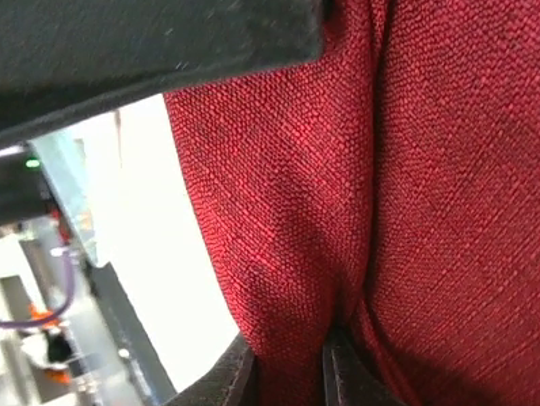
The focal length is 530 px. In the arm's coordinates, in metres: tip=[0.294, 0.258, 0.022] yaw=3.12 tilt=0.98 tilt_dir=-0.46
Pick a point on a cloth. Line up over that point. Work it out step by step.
Cloth: pixel (498, 188)
Going straight down, the gripper lands at: (323, 326)
Gap right in the picture: about 0.051 m
Gap up in the picture: about 0.057 m
Picture right, in the arm's axes = (cos(yaw), sin(yaw)) = (cos(3.12), sin(3.12)) = (-1.000, 0.022)
Picture up, in the arm's axes = (-sin(yaw), cos(yaw)) = (-0.022, -1.000)
Move = gap right * picture right + gap up * picture up = 0.051 * (-1.000, 0.022) + 0.057 * (-0.022, -1.000) = (-0.052, -0.056) m
New position = tip + move = (0.294, 0.258) + (-0.052, -0.056) = (0.242, 0.202) m
Length of the move = sqrt((-0.052)^2 + (-0.056)^2) = 0.076 m
Lined up to begin with (within 0.02 m)? 0.076 >= 0.02, so no
